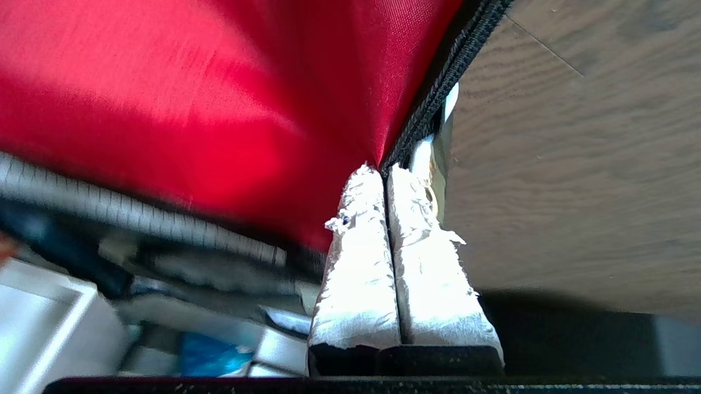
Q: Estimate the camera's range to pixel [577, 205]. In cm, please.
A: 33.2 cm
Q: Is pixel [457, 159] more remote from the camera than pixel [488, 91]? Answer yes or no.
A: Yes
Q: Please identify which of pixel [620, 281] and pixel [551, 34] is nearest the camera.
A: Pixel [551, 34]
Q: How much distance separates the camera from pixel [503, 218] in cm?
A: 37.6 cm
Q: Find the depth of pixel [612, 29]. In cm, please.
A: 20.1 cm
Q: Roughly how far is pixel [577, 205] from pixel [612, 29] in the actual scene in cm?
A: 17.9 cm
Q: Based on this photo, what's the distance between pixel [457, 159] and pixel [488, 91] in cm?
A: 7.9 cm
